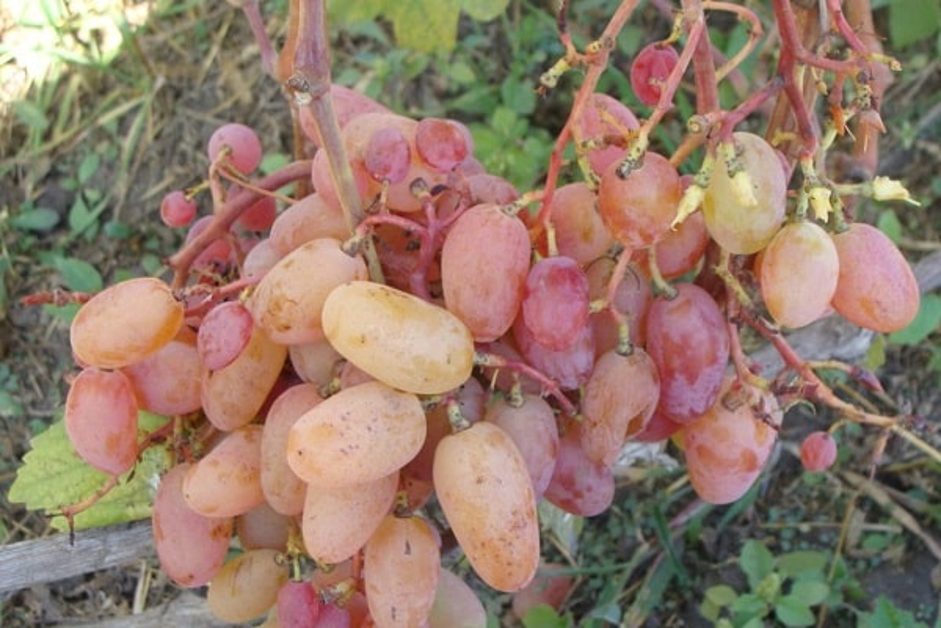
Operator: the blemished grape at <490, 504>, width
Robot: Approx. 1.8 cm.
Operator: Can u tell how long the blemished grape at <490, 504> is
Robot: Approx. 3.4 cm.
